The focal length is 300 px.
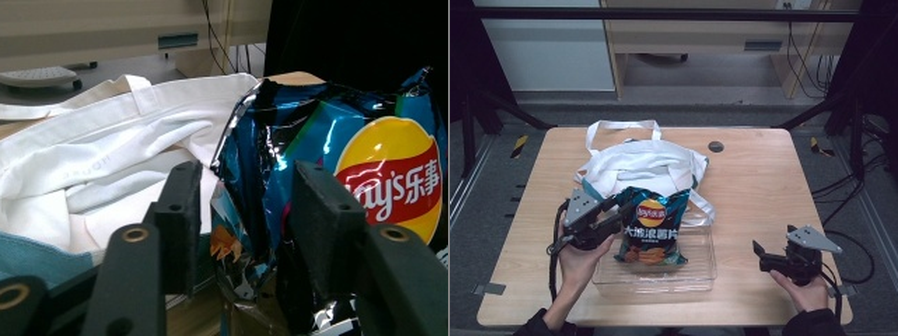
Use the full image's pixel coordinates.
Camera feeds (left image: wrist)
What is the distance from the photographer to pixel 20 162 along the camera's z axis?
27.2cm

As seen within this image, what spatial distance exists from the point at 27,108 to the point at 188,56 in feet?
5.336

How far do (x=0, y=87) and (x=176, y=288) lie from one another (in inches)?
82.61

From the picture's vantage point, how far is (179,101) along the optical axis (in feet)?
1.149

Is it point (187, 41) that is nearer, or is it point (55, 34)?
point (55, 34)

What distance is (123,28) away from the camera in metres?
1.312

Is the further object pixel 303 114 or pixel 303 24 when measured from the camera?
pixel 303 24

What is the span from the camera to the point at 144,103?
0.344 m

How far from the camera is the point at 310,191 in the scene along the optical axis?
0.288 feet

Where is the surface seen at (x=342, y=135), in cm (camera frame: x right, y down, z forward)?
(4.6, -1.3, 11.9)

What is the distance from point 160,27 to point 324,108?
4.769 feet

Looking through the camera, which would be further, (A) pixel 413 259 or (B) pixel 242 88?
(B) pixel 242 88

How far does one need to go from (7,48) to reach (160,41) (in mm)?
625

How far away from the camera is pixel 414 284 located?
0.057 metres

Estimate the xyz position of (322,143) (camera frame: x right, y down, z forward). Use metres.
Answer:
(0.038, -0.010, 0.119)

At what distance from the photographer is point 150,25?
4.478 feet

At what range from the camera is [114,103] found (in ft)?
1.102
